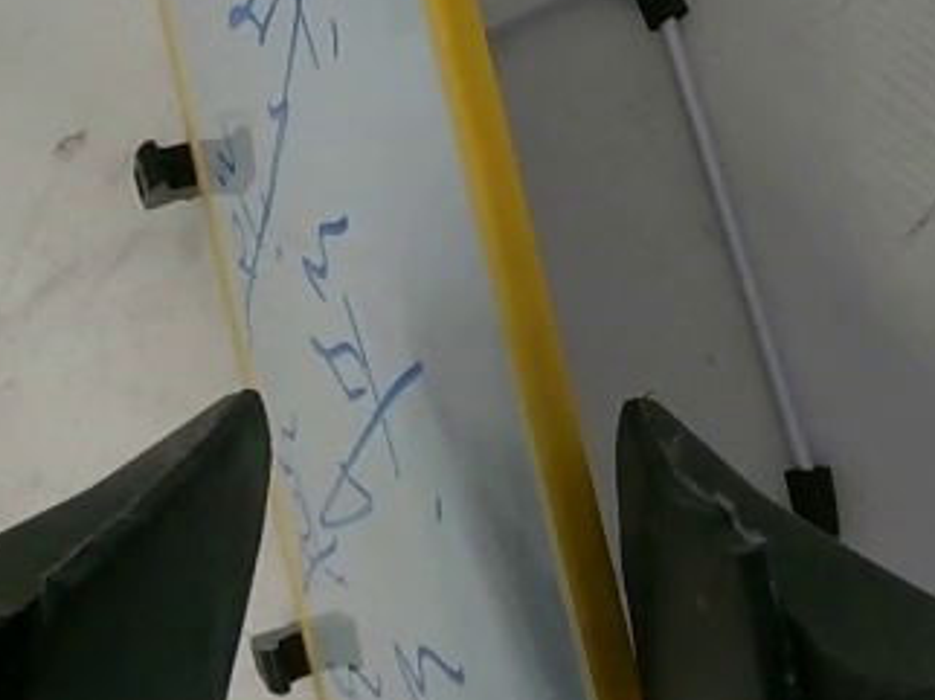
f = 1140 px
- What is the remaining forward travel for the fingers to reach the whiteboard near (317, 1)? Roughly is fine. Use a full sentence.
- In the pointing direction, the distance still to close between the jaws and the whiteboard near (317, 1) is 0.07 m.
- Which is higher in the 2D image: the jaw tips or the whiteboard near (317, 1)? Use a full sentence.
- In the 2D image, the whiteboard near (317, 1) appears higher than the jaw tips.
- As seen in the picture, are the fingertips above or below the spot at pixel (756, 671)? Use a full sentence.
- In the picture, the fingertips are above the spot at pixel (756, 671).
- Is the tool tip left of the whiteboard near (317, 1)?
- no
